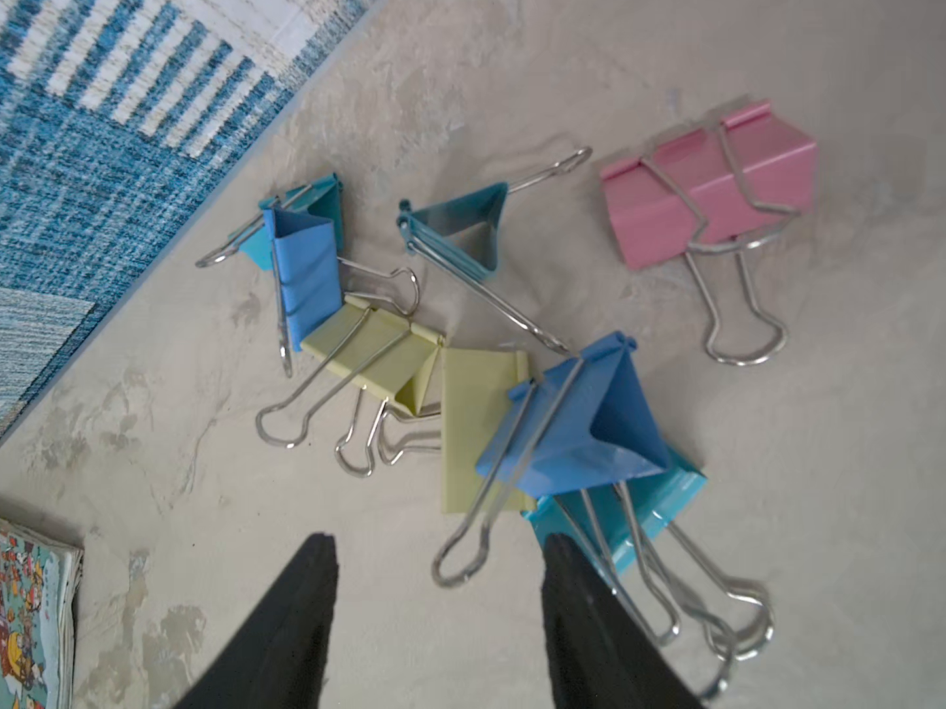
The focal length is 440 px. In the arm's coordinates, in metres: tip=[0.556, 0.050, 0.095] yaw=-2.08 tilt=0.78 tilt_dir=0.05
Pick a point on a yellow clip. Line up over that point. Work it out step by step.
Yellow clip: at (478, 372)
Spot straight below the gripper: (539, 495)
Gap right in the image ≈ -0.015 m
Gap up in the image ≈ 0.041 m
Image right, in the arm's axes = (cos(yaw), sin(yaw)) = (cos(-2.08), sin(-2.08)) = (-0.487, -0.873)
Image up, in the arm's axes = (-sin(yaw), cos(yaw)) = (0.873, -0.487)
Move = gap right × image right + gap up × image up = -0.015 × (-0.487, -0.873) + 0.041 × (0.873, -0.487) = (0.043, -0.007) m
Target = tip + move = (0.556, 0.050) + (0.043, -0.007) = (0.599, 0.043) m
Length of the move = √(0.043² + (-0.007)²) = 0.044 m
Lined up already (within 0.02 m)? 0.044 ≥ 0.02, so no
